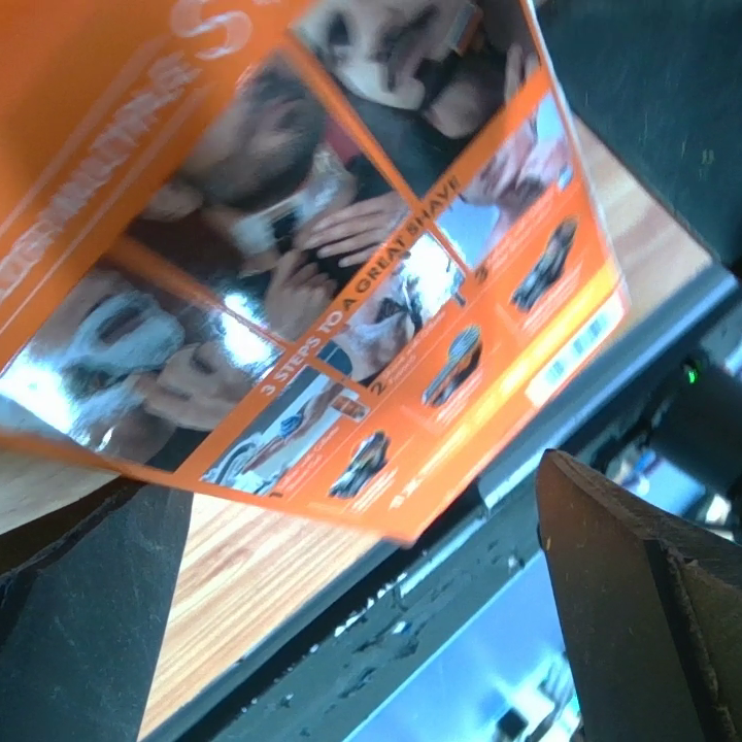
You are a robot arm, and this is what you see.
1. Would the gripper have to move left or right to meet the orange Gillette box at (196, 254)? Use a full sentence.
To reach the orange Gillette box at (196, 254), the hand has to go left.
